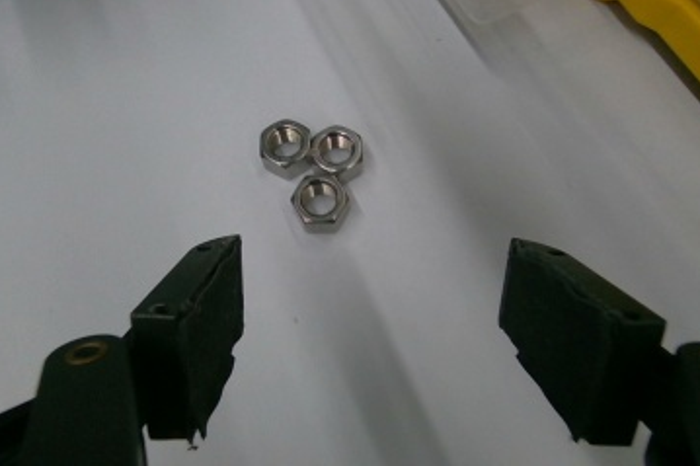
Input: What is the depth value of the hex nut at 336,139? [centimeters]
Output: Approx. 18 centimeters.
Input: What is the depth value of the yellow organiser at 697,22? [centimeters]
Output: Approx. 17 centimeters.
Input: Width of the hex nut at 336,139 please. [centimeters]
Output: Approx. 2 centimeters.
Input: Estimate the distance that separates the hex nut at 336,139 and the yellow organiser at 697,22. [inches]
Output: Approx. 6 inches.
